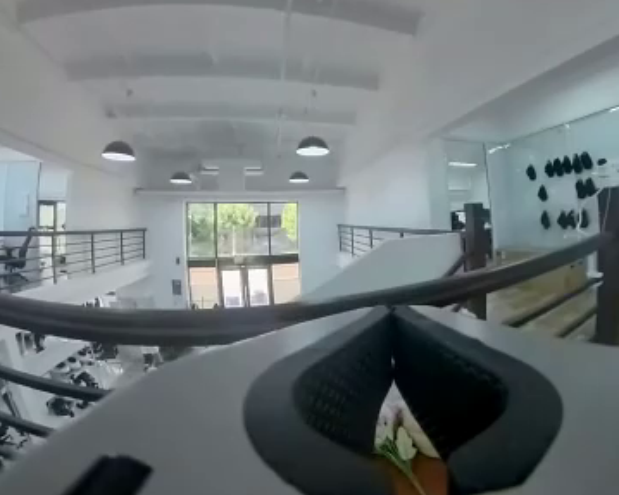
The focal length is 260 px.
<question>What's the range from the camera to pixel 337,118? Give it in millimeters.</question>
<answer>5096 mm</answer>
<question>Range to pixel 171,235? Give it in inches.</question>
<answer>279.2 in</answer>
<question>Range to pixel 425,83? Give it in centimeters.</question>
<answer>251.0 cm</answer>
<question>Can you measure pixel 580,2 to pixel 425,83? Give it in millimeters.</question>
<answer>2028 mm</answer>
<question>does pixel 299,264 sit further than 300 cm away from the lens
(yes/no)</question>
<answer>yes</answer>
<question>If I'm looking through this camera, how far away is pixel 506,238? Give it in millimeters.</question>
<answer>3364 mm</answer>
